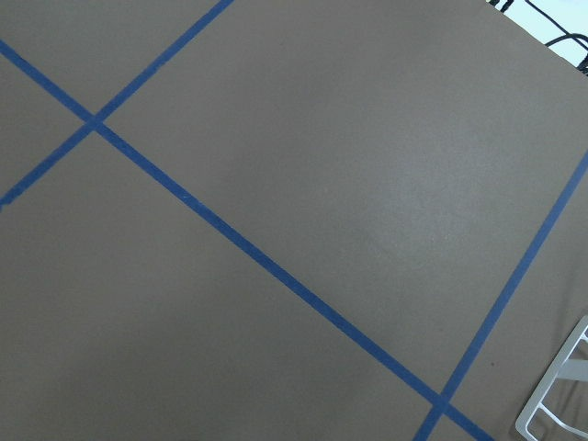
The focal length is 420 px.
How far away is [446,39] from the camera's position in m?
0.468

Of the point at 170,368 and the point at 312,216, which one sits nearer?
the point at 170,368

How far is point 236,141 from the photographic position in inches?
15.72

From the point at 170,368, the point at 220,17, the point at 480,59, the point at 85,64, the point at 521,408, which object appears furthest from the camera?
the point at 480,59

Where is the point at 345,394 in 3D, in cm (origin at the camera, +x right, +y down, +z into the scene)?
(4.2, 14.5, 35.1)

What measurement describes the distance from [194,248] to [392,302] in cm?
18.1

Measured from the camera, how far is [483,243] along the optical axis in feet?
1.335

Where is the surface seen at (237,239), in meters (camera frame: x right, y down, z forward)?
(-0.051, 0.018, 0.374)

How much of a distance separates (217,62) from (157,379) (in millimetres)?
296

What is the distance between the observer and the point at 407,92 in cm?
44.2

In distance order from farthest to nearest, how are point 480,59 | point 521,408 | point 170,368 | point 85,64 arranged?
1. point 480,59
2. point 85,64
3. point 521,408
4. point 170,368

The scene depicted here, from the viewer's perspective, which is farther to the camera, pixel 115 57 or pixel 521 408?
pixel 115 57

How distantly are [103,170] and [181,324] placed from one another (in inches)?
5.98

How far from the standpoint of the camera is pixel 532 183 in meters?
0.433

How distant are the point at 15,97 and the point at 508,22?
0.522 metres

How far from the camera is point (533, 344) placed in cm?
38.7

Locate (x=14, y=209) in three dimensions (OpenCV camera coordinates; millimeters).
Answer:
(-234, -8, 353)

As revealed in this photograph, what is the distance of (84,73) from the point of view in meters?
0.396

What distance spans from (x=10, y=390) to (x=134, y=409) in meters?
0.092

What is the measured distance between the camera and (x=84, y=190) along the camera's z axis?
0.366 metres

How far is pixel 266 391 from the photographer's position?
0.343 meters

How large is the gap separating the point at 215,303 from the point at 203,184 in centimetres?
10.7

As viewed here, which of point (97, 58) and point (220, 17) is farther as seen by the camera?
point (220, 17)
